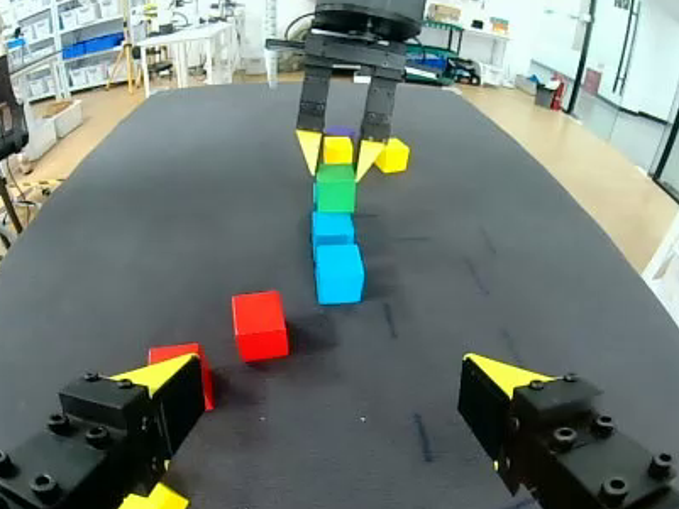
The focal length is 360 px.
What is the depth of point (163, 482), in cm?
13.8
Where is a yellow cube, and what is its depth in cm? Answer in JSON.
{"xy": [391, 161], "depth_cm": 40.4}
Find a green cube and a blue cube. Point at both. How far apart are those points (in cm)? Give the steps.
Green cube: at (336, 180), depth ≈ 27.3 cm
Blue cube: at (339, 264), depth ≈ 24.2 cm
Offset in the image plane ≈ 6.2 cm
Depth offset = 27.3 - 24.2 = 3.1 cm
Total distance = √(offset in the image plane² + depth offset²) = √(6.2² + 3.1²) = 6.9 cm
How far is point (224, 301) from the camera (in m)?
0.25
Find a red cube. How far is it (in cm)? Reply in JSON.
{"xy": [259, 330], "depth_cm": 19.4}
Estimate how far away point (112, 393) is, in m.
0.06
